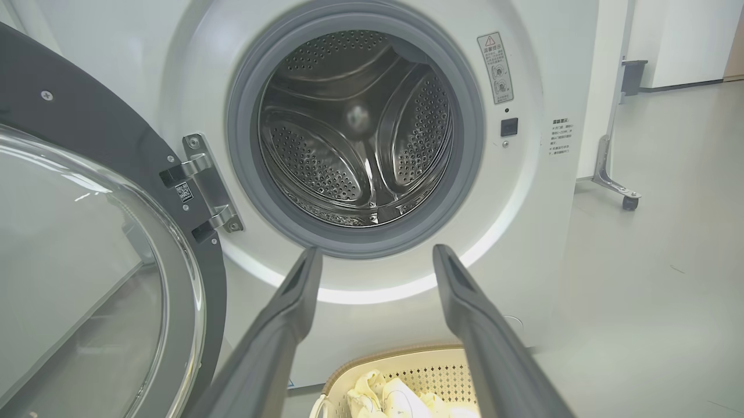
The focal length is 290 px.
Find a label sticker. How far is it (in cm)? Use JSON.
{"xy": [489, 41], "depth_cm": 32.3}
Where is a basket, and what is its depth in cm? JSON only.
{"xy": [430, 366], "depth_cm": 48.8}
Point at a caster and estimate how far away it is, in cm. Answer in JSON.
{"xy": [629, 202], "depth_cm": 96.5}
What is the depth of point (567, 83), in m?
0.340
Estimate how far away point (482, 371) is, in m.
0.067
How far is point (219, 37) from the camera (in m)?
0.298
